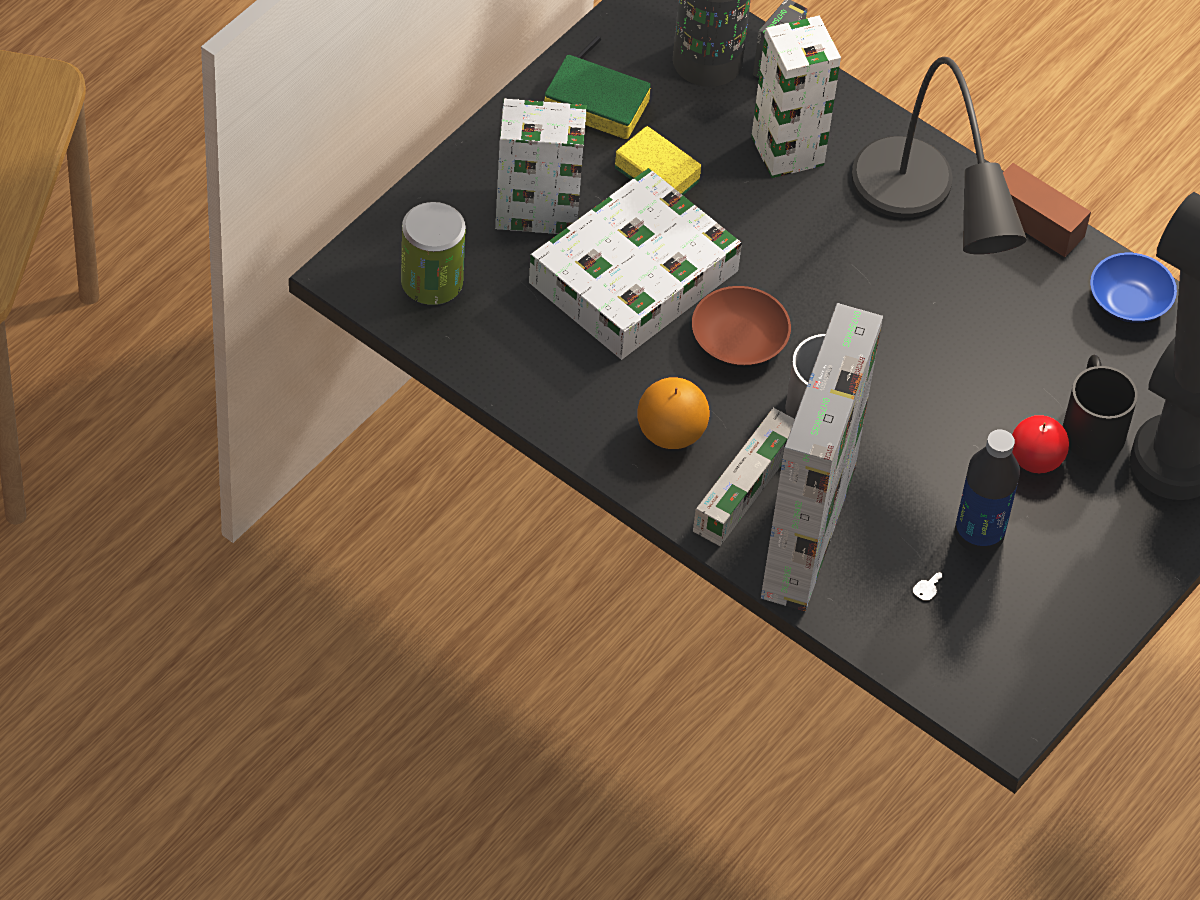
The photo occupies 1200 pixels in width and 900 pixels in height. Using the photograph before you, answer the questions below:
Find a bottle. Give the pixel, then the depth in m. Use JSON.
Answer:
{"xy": [988, 495], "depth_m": 4.389}

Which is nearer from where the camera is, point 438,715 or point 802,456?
point 802,456

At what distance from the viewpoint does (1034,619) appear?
443.1 cm

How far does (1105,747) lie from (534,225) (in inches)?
41.70

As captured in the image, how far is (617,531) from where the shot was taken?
5253 millimetres

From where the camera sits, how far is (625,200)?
15.375 ft

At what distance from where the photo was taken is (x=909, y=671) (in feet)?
14.374

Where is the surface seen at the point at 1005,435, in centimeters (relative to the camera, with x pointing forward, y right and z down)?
(435.6, 45.1, -1.6)

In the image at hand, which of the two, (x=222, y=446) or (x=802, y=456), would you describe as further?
(x=222, y=446)

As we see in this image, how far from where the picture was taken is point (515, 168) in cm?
462.6

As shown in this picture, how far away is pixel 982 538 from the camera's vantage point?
4457 mm

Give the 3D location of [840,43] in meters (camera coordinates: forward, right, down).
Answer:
(5.789, 0.355, -0.601)

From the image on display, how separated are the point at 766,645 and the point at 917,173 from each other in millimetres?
723

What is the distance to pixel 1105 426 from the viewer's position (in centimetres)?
451.3

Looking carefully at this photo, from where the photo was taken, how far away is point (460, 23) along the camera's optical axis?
489.1 cm

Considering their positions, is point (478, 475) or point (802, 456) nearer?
point (802, 456)

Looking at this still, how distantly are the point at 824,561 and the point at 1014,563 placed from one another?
0.716ft

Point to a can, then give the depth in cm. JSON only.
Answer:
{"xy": [432, 253], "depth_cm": 456.4}

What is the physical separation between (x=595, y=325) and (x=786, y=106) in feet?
1.170
